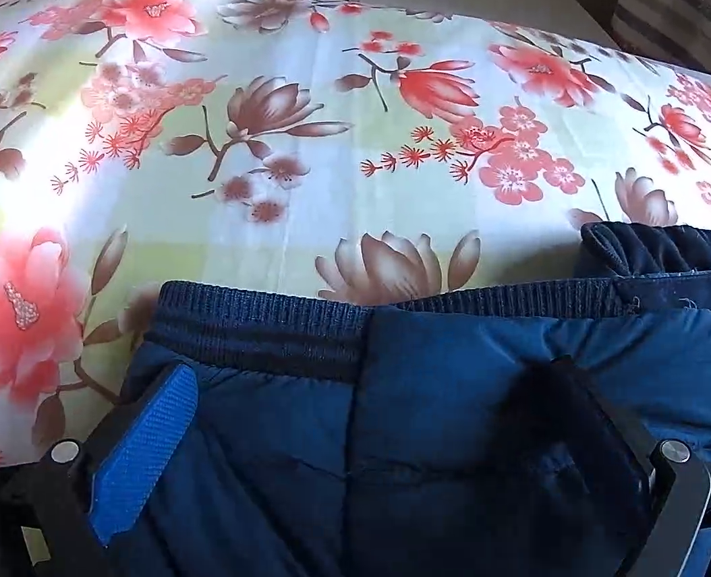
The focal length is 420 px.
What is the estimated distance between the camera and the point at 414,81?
0.730 ft

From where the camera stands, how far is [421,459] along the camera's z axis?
10.6 cm

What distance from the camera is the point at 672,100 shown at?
245 mm

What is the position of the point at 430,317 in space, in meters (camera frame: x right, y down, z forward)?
(0.021, 0.008, 0.118)

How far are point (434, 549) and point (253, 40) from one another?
29.4 cm

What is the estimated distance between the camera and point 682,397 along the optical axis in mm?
102

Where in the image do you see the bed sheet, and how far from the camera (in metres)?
[299,127], 0.199 metres

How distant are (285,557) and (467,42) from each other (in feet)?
1.008

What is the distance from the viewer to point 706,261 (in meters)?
0.137

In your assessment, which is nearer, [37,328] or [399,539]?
[399,539]

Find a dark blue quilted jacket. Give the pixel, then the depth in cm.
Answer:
[434,443], 10.7 cm

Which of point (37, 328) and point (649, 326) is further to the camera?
point (37, 328)

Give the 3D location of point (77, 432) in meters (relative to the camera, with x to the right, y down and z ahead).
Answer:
(-0.102, 0.056, 0.123)

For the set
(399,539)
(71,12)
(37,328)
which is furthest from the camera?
(71,12)

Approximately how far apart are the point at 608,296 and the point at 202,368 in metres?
0.131

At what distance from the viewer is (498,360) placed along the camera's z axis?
11.3 cm

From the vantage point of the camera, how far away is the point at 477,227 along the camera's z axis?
0.174 metres

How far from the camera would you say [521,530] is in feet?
0.309

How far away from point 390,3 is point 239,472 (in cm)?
71.7
